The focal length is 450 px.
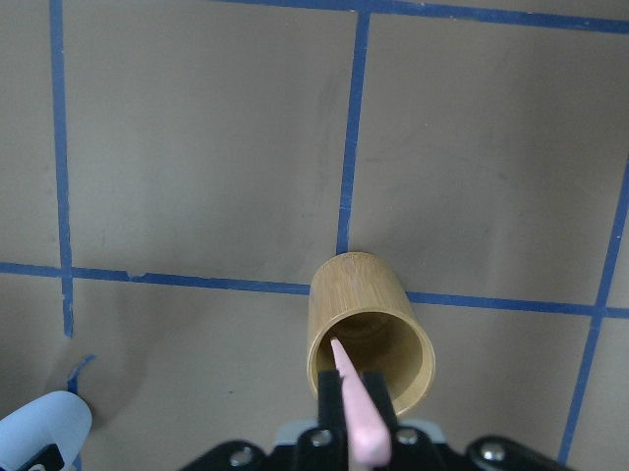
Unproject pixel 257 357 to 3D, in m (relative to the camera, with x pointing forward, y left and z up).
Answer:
(0.426, 0.059, -0.118)

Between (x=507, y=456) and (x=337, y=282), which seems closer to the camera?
(x=507, y=456)

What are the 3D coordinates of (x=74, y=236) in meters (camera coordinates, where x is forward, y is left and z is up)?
(0.400, 0.217, -0.004)

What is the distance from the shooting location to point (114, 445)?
1.477 ft

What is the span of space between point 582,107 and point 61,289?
47.8 centimetres

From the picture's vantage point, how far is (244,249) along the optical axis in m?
0.402

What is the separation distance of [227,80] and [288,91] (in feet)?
0.164

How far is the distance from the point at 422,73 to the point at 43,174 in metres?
0.329

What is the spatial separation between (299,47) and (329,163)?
0.312ft

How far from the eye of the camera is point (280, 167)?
0.385 metres

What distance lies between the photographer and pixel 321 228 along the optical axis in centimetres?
39.7

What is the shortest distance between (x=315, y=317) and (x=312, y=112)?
0.557 ft

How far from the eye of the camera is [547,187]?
387 mm

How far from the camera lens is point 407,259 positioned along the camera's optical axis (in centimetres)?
40.3

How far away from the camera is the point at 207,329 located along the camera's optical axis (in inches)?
16.52

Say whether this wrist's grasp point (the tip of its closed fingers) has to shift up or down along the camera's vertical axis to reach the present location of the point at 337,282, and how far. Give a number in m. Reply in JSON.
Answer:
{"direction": "up", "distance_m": 0.023}

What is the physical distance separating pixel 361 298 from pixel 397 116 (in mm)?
165

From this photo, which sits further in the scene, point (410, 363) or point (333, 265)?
point (333, 265)

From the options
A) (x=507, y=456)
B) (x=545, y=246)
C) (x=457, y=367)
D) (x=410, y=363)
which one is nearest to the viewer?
(x=507, y=456)

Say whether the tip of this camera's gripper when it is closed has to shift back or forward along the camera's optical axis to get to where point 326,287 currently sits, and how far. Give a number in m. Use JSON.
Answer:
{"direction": "forward", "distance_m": 0.179}

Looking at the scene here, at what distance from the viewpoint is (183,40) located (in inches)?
14.25

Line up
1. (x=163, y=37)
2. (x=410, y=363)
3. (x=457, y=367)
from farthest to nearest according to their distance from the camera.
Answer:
1. (x=457, y=367)
2. (x=163, y=37)
3. (x=410, y=363)

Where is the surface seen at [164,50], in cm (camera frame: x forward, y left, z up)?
(36.4, 12.5, 14.6)

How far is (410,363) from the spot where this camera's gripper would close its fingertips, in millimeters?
168

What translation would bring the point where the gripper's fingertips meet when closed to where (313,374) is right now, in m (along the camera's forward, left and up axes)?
(0.131, 0.015, -0.031)

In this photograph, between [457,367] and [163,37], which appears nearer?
[163,37]

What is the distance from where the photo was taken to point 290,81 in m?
0.369
